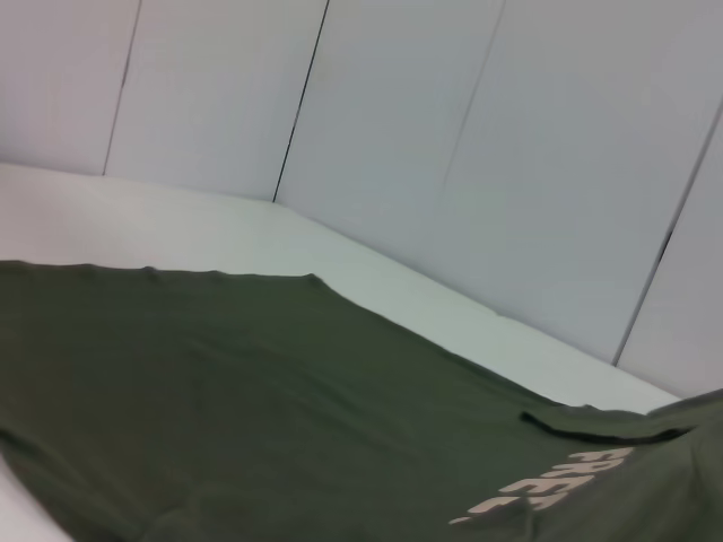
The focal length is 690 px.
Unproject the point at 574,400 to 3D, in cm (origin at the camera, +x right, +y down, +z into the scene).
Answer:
(24.5, 14.0, 77.0)

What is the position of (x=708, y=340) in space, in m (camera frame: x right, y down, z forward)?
(0.462, 0.085, 0.904)

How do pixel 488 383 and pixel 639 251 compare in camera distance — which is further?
pixel 639 251

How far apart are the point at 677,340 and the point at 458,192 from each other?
0.416 m

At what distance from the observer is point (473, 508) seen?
1.491 ft

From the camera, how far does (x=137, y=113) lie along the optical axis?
3.738 feet

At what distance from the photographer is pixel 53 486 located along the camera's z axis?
35.2cm

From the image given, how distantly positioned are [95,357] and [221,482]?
167mm

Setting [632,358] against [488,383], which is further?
[632,358]

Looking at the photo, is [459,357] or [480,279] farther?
[480,279]

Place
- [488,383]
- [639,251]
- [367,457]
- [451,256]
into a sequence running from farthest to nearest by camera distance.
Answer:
1. [451,256]
2. [639,251]
3. [488,383]
4. [367,457]

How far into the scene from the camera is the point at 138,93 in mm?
1128

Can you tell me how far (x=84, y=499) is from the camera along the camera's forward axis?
348 mm

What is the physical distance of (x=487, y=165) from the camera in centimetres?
112.9

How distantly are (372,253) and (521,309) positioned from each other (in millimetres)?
298

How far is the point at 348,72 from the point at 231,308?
2.501 feet

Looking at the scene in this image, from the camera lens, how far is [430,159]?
120.4 centimetres

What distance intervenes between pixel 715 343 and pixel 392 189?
591 mm

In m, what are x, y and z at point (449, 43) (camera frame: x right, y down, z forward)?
(0.162, -0.395, 1.177)

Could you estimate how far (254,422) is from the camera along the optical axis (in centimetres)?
47.6

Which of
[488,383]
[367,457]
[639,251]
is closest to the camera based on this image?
[367,457]

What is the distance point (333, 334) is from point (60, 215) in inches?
15.25

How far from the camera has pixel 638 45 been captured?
38.11 inches
